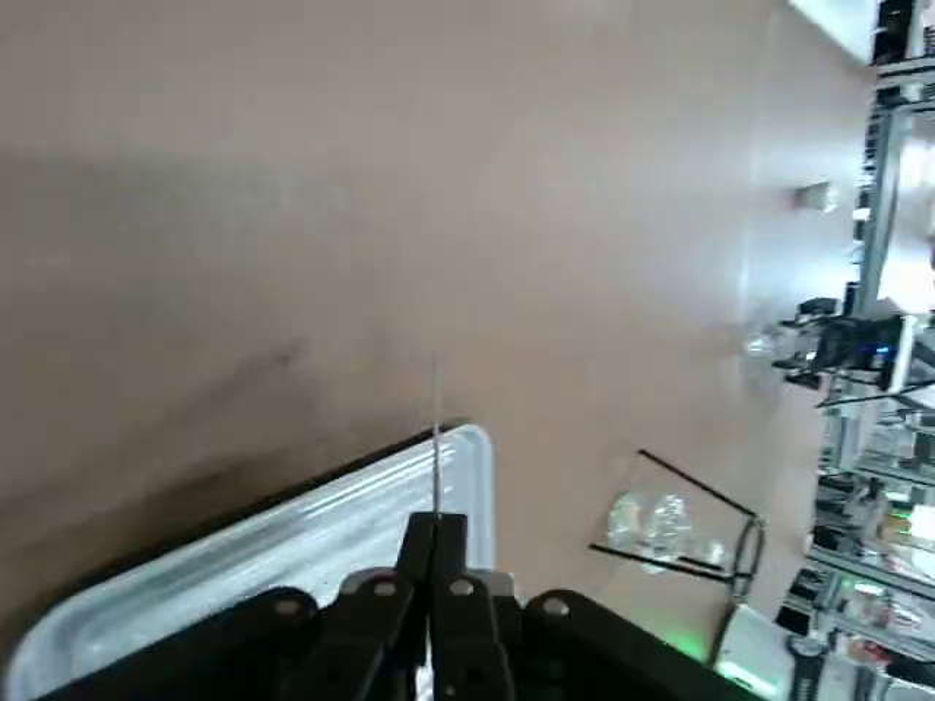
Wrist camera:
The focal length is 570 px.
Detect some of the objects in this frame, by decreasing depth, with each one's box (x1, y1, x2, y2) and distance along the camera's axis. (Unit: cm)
1. clear glass: [744, 323, 801, 361]; 80.0 cm
2. clear glass: [606, 492, 644, 548]; 55.3 cm
3. clear glass: [643, 494, 692, 574]; 53.5 cm
4. clear glass: [692, 539, 728, 568]; 52.0 cm
5. clear plastic tray: [6, 425, 494, 701]; 29.0 cm

